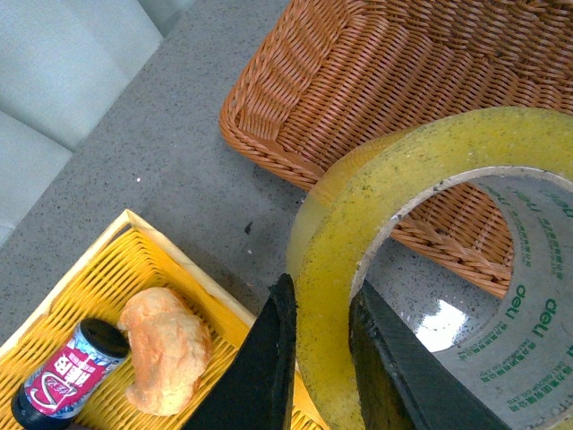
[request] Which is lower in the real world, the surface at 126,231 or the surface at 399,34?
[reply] It's the surface at 399,34.
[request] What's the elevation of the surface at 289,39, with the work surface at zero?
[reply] Its height is 5.9 cm.
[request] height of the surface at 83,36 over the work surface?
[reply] It's 7.0 cm up.
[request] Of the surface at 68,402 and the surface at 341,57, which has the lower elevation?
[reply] The surface at 341,57 is lower.
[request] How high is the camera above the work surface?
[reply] The camera is at 31.8 cm.
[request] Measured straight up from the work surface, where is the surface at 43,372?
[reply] Its height is 5.3 cm.
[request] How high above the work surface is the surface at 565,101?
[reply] It's 1.6 cm up.
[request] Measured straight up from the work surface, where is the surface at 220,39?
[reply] It's 0.0 cm up.
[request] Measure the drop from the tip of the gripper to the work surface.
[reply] The drop is 21.5 cm.
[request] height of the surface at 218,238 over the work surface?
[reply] It's 0.0 cm up.
